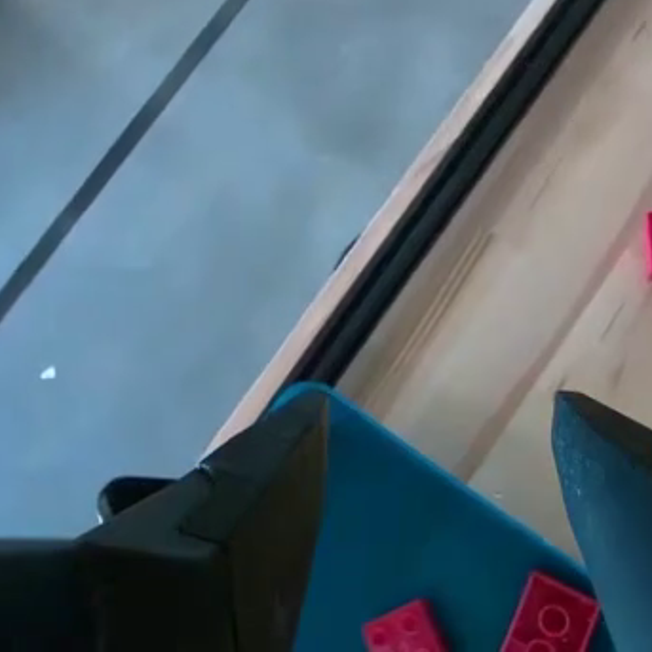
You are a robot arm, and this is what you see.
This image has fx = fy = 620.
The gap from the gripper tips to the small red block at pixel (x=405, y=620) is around twenty-three centimetres.
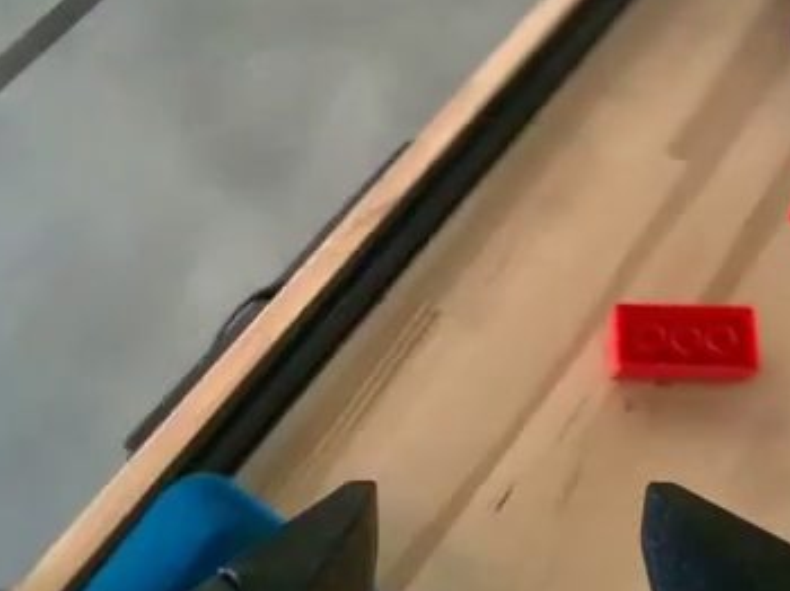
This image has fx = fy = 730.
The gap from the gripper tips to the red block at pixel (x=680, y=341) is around twenty-five centimetres.
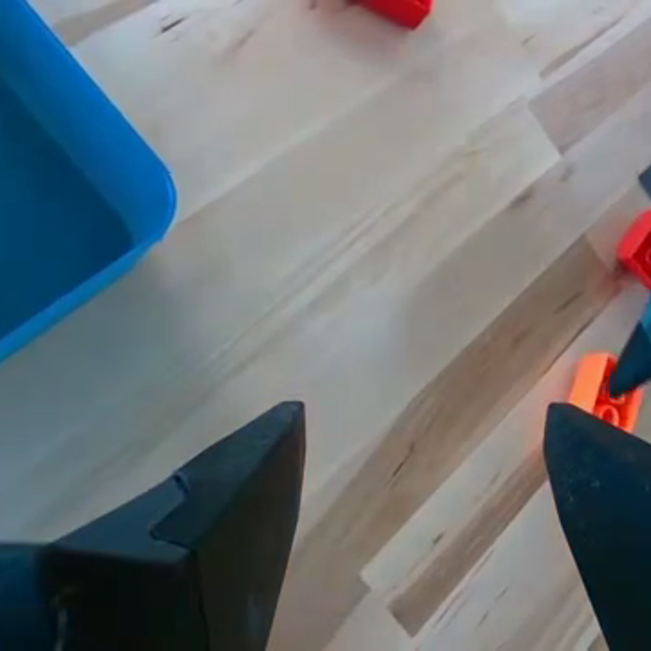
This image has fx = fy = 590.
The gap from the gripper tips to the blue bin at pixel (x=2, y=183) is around twenty-two centimetres.
